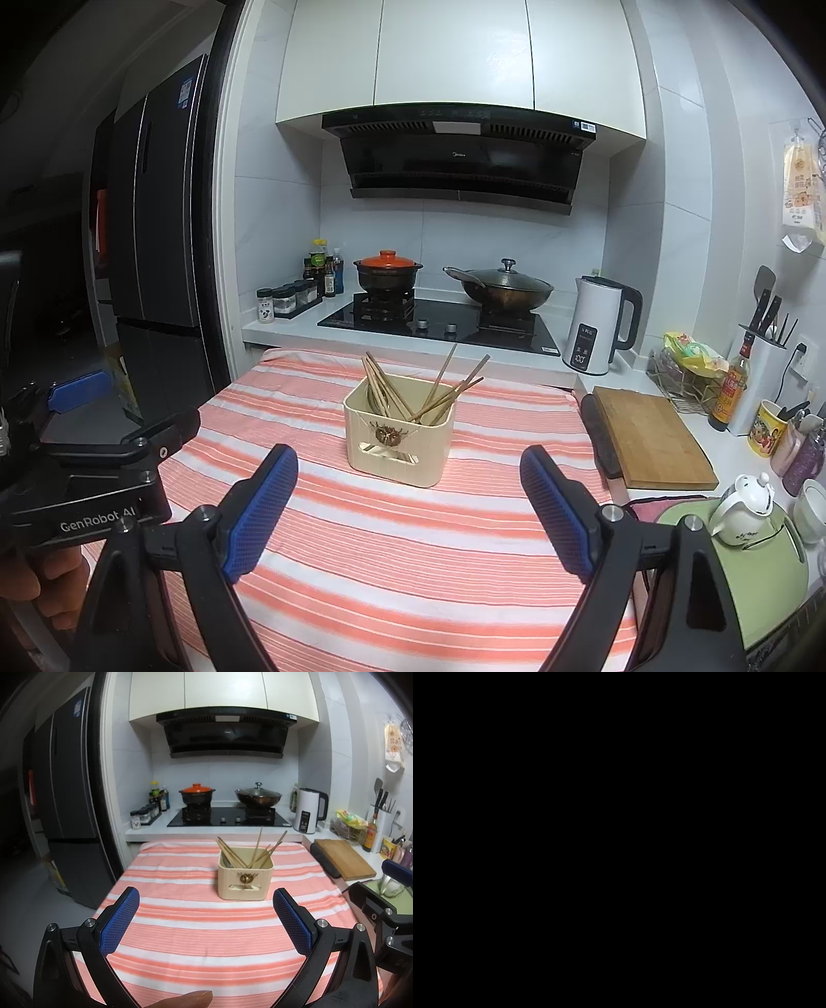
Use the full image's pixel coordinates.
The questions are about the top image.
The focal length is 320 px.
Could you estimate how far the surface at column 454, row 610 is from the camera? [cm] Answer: 28.4 cm
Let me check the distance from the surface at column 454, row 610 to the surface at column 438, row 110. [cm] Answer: 115.0 cm
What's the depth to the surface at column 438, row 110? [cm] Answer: 75.0 cm
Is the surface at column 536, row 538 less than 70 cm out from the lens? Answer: yes
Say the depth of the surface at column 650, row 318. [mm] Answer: 719 mm
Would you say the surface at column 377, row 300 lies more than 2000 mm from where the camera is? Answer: no
